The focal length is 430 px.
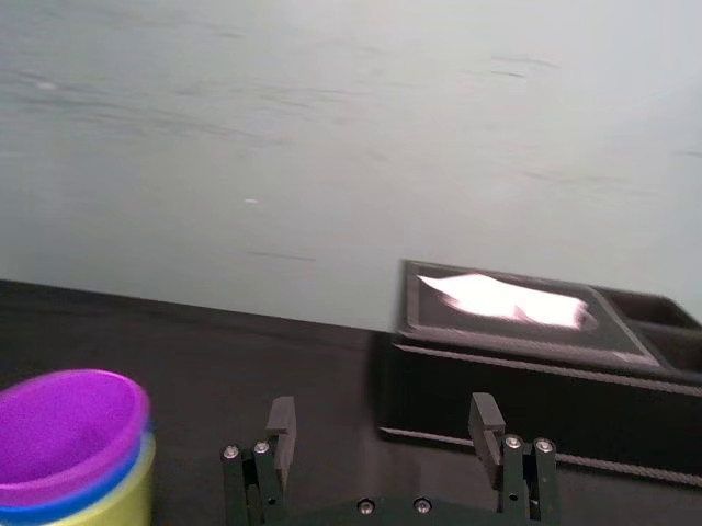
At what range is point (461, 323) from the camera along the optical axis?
0.980ft

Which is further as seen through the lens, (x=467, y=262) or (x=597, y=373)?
(x=467, y=262)

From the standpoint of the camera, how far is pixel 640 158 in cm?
58.7

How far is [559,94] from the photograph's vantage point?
1.860 feet

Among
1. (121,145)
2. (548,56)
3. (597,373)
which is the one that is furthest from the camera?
(121,145)

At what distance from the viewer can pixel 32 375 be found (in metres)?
0.343

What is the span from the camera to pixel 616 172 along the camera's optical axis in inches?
23.53

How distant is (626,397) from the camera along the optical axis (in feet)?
0.909

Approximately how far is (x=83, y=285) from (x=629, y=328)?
0.840m

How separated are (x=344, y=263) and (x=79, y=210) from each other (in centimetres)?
45.8

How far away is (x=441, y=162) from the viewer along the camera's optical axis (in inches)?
24.45

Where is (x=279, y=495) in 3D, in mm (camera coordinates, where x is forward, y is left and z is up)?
(135, 24, -71)

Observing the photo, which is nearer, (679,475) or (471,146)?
(679,475)

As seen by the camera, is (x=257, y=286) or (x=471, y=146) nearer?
(x=471, y=146)

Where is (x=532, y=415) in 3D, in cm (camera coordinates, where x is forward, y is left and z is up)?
(29.4, -12.1, -10.0)

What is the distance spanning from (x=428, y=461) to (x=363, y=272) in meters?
0.424

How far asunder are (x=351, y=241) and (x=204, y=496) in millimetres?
470

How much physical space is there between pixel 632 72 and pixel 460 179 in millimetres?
248

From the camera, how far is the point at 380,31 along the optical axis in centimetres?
56.3

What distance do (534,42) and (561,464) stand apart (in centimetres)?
49.9

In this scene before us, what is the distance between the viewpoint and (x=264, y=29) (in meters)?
0.579

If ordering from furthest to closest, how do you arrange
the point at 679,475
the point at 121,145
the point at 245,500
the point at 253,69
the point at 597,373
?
1. the point at 121,145
2. the point at 253,69
3. the point at 679,475
4. the point at 597,373
5. the point at 245,500

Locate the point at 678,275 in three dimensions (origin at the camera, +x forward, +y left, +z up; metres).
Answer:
(0.647, -0.488, -0.009)
